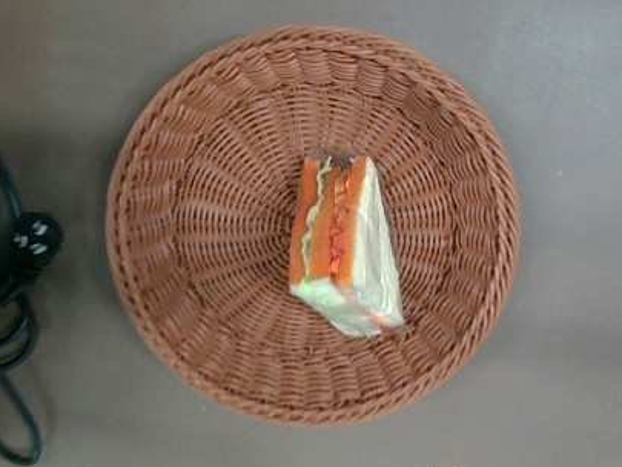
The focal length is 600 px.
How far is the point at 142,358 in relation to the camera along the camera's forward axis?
1.663 ft

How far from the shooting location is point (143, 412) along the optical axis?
519 mm

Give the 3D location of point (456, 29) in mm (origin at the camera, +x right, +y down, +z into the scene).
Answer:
(108, -150, 436)

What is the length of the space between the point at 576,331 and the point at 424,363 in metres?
0.145

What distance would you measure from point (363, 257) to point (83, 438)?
1.072ft

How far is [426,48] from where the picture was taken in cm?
44.0

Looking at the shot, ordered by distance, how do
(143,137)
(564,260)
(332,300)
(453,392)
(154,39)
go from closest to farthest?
(332,300), (143,137), (154,39), (564,260), (453,392)

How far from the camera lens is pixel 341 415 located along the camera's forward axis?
456mm

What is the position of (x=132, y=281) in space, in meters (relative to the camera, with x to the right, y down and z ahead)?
(-0.128, 0.035, 0.436)

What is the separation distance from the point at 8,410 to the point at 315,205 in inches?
13.19

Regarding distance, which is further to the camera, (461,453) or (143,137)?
(461,453)

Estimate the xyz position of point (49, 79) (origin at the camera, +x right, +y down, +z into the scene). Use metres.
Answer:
(-0.191, -0.113, 0.451)

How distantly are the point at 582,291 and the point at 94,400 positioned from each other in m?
0.425

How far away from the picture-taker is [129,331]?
501 millimetres

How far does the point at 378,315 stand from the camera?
1.357 feet

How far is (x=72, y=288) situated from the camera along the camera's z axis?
492 mm

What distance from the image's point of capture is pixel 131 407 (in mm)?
518

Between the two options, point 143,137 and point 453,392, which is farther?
point 453,392

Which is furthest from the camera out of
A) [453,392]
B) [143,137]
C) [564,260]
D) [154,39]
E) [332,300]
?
[453,392]

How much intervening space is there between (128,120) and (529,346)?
0.373 metres

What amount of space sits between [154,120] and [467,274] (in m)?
0.252

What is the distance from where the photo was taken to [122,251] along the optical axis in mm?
429

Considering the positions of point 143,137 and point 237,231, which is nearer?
point 143,137
